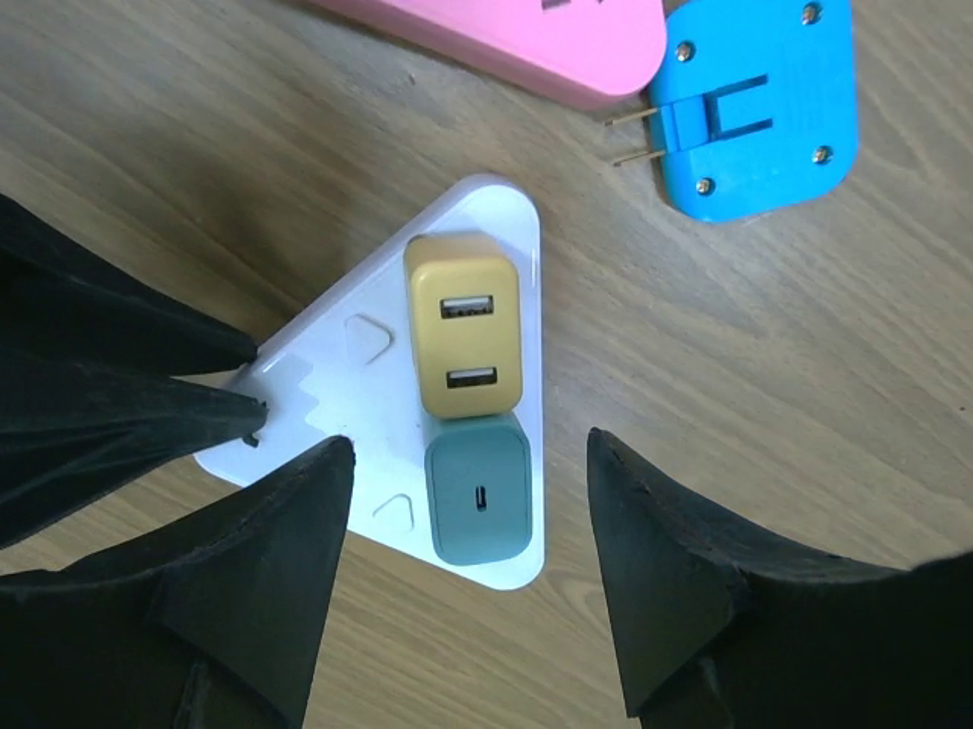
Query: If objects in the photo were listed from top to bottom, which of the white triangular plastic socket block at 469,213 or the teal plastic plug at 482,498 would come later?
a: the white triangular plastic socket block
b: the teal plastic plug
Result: b
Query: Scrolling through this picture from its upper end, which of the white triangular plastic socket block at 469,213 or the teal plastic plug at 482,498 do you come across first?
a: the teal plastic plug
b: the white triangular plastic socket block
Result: b
